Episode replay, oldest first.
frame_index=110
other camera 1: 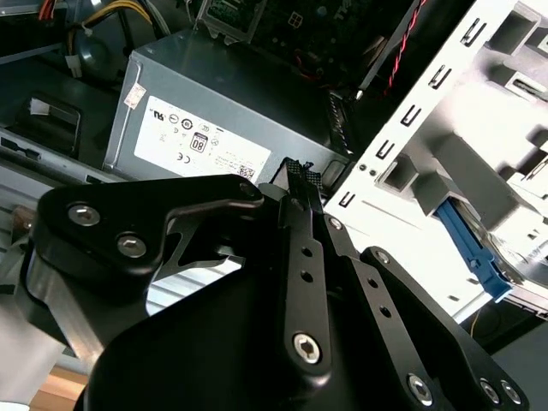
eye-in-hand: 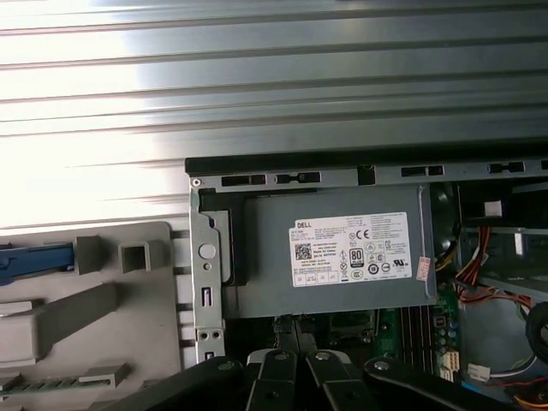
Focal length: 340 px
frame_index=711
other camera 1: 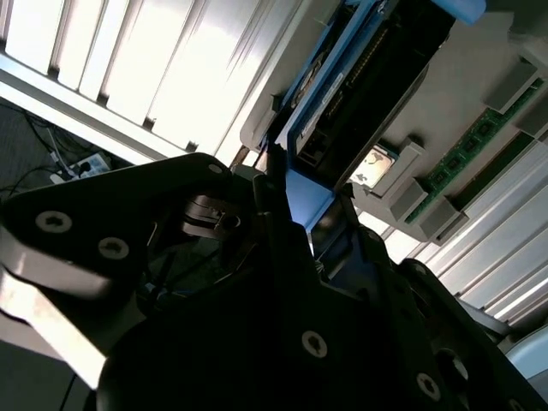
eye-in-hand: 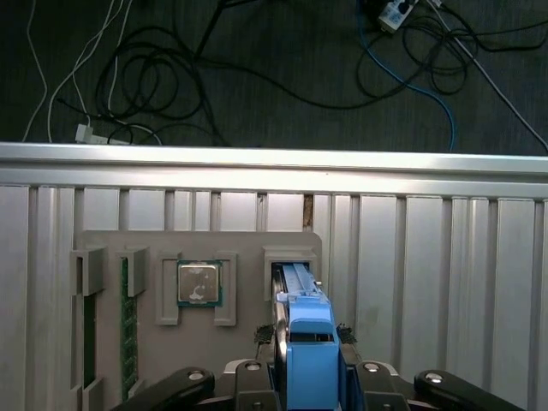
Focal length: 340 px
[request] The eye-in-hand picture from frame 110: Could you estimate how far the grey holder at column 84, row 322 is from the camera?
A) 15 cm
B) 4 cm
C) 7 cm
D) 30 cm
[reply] D)
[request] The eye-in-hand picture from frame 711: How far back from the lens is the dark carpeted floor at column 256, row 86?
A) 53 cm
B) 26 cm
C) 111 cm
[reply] C)
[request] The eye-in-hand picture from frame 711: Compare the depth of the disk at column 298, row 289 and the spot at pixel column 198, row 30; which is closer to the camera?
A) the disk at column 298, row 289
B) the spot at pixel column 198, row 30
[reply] A)
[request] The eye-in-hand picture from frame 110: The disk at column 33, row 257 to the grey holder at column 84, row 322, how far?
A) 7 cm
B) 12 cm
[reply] A)
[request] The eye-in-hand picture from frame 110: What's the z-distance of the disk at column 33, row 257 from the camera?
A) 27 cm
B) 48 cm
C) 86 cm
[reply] A)
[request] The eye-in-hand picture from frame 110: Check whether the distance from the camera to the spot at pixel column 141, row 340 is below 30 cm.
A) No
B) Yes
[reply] A)
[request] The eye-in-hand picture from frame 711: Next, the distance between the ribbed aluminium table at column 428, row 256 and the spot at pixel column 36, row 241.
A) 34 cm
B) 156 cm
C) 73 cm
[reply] A)
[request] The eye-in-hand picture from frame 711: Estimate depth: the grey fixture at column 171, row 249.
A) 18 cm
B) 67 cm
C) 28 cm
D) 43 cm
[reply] C)
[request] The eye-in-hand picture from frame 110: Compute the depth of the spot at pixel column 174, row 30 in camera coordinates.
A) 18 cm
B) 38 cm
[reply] B)
